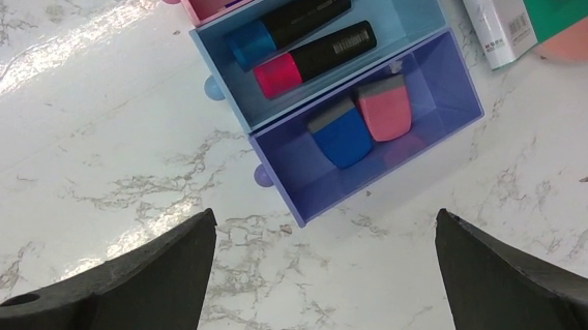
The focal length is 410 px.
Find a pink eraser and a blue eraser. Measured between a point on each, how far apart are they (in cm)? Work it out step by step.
Pink eraser: at (385, 108), depth ~ 34.3 cm
Blue eraser: at (339, 129), depth ~ 33.5 cm
Difference in the image plane ~ 4.4 cm
Depth difference = 34.3 - 33.5 = 0.8 cm
Total distance = sqrt(difference in the image plane**2 + depth difference**2) = sqrt(4.4**2 + 0.8**2) = 4.5 cm
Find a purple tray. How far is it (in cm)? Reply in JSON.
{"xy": [312, 185], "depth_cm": 35.3}
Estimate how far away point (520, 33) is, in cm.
34.6
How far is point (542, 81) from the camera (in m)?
0.40
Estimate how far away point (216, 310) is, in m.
0.36
